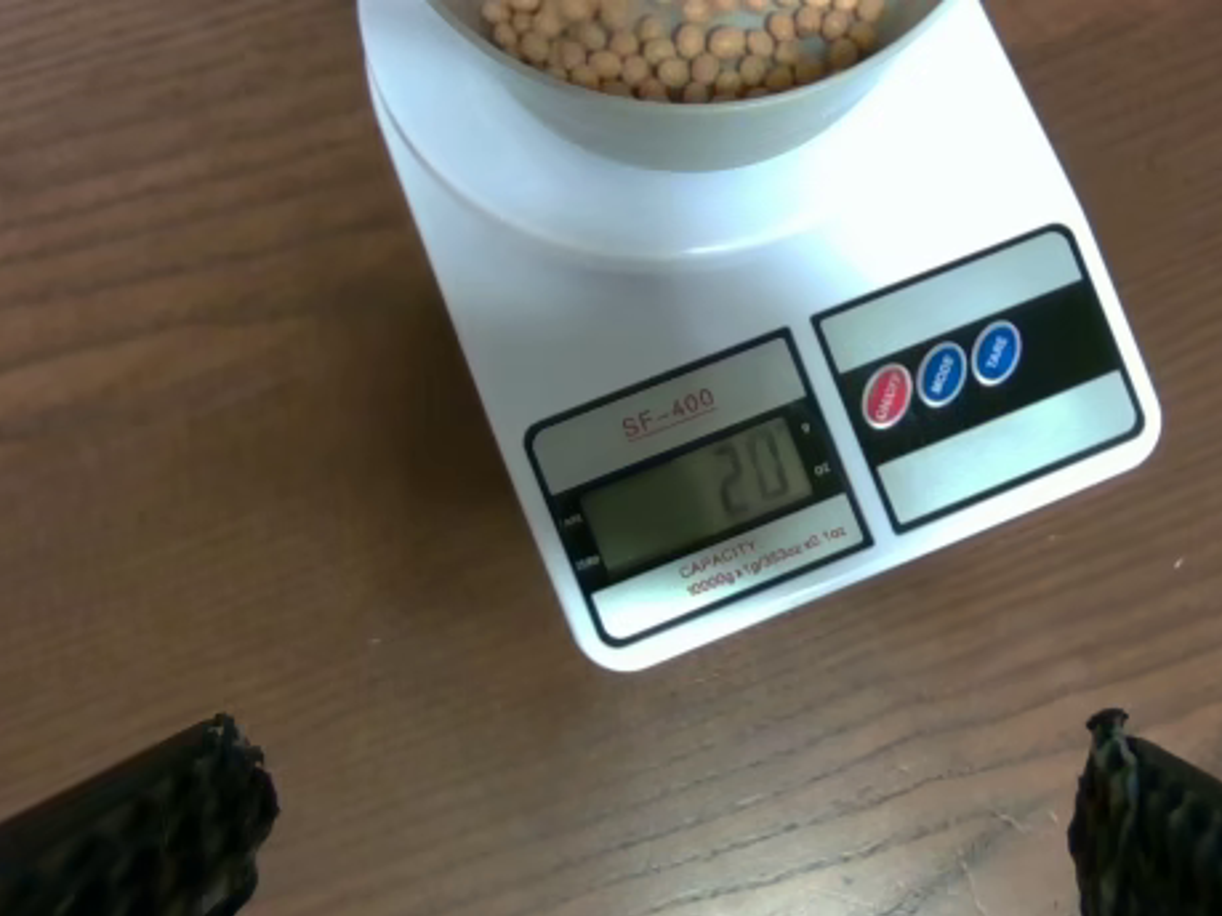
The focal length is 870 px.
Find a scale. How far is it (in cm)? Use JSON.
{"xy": [805, 358], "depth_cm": 20.5}
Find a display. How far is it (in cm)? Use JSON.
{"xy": [733, 480], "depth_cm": 20.2}
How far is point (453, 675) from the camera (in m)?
0.212
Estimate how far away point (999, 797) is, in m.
0.209
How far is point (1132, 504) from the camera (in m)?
0.220
